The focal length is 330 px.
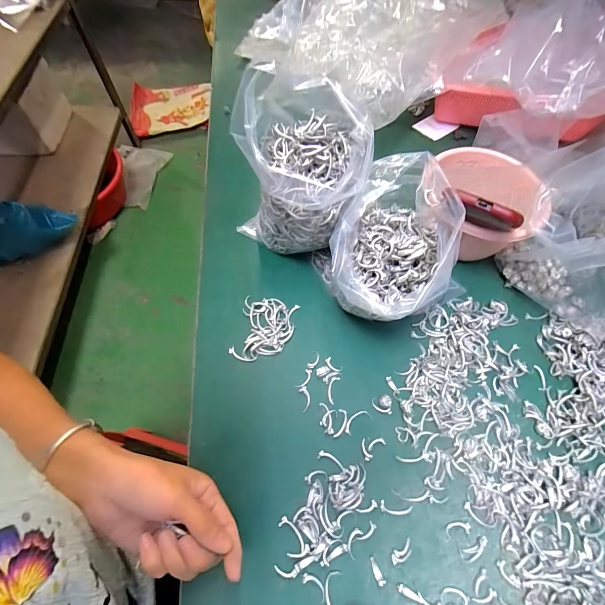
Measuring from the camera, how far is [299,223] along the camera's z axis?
13.83 inches

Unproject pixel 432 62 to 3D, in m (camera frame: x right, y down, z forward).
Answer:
(0.194, -0.358, 0.499)

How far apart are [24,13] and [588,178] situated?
4.566 ft

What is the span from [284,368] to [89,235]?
1.279 m

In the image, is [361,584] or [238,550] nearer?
[238,550]

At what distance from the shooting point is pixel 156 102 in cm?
164.3

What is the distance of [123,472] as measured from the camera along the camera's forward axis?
0.253 meters

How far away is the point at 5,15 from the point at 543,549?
64.30 inches

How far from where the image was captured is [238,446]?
33.1 centimetres

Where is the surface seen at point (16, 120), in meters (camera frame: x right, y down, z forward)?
(-1.006, -0.640, 1.178)

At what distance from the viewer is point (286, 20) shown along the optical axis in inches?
25.64

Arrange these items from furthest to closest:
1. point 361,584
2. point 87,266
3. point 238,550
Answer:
point 87,266
point 361,584
point 238,550

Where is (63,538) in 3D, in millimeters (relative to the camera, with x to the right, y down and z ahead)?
(-138, 137, 194)

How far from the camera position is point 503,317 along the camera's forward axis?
1.344ft

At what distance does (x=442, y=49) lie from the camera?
19.70 inches

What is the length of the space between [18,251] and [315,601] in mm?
1204

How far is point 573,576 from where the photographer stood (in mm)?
286

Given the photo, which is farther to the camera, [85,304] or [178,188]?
[178,188]

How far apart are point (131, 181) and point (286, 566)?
4.951 ft

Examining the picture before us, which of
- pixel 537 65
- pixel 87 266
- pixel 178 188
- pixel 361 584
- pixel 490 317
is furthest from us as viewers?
pixel 178 188

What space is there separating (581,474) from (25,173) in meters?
1.711

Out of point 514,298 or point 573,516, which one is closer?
point 573,516

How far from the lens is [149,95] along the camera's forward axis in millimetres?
1689
